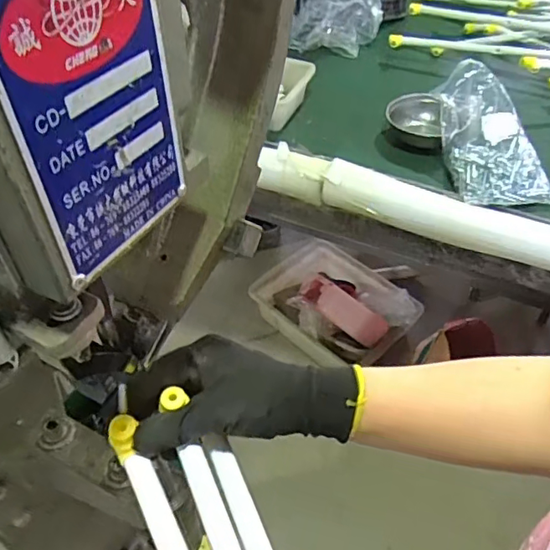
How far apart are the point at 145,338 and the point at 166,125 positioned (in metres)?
0.148

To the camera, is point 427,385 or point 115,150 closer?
point 115,150

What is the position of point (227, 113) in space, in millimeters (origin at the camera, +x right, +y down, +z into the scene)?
(-24, -82, 278)

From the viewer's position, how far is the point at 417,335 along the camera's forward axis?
6.998 ft

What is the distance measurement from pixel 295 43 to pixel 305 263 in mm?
844

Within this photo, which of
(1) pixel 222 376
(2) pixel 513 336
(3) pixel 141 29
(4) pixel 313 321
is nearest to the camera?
(3) pixel 141 29

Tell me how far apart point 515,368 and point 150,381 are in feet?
0.819

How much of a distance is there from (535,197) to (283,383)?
70.7cm

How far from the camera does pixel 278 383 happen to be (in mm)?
371

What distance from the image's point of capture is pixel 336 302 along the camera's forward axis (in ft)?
5.532

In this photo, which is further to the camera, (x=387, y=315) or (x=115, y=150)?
(x=387, y=315)

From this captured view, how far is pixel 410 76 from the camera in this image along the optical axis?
1.305m

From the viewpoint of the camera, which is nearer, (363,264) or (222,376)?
(222,376)

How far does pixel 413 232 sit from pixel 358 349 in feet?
2.826

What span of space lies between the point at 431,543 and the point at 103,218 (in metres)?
1.476

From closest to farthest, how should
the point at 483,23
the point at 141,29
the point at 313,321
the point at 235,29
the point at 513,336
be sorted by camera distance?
the point at 141,29 → the point at 235,29 → the point at 483,23 → the point at 313,321 → the point at 513,336

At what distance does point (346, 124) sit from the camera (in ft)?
3.672

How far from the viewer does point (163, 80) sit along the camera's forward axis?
0.678 feet

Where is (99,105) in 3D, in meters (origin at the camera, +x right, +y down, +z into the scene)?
(-0.058, -0.056, 0.184)

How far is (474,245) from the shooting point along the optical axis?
0.859m

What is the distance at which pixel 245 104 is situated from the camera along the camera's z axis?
274mm

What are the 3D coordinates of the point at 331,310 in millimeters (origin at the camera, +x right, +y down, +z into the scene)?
(181, 112, 1699)

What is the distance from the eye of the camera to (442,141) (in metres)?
0.951
